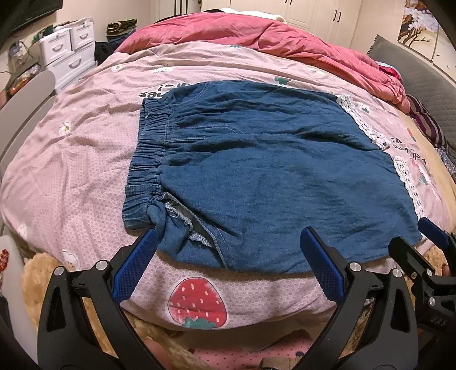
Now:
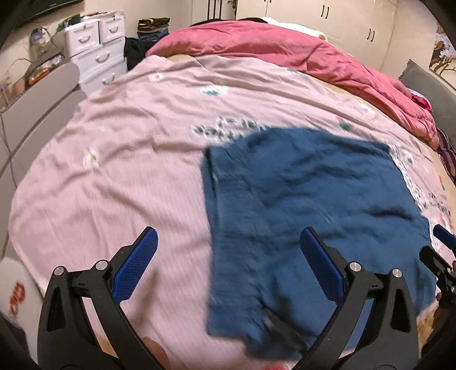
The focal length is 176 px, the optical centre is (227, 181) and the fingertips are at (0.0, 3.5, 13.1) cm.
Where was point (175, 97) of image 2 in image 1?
[129, 78]
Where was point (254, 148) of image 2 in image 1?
[181, 97]
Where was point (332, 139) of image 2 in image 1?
[259, 86]
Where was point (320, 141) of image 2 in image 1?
[246, 88]
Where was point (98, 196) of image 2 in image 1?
[67, 145]
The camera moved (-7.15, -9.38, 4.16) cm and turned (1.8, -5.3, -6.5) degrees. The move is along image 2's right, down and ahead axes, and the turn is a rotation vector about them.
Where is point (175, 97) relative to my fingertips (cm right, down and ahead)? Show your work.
In image 1: (129, 78)
Lens distortion: too large to triangulate
Depth ~ 28.6 cm
Right of the camera ~ -9.4 cm
Down from the camera ~ -15.3 cm
Offset = (right, down, depth) - fingertips = (-9.4, -15.3, 28.6) - (0.0, 3.5, 13.1) = (-9.4, -18.8, 15.5) cm
Between the fingers? no
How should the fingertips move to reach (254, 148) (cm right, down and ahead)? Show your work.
In image 1: (181, 97)
Lens distortion: too large to triangulate
Depth ~ 22.8 cm
Right of the camera ~ 3.6 cm
Down from the camera ~ -4.4 cm
Offset = (right, down, depth) - fingertips = (3.6, -4.4, 22.8) - (0.0, 3.5, 13.1) = (3.6, -7.9, 9.7) cm
Between the fingers? no
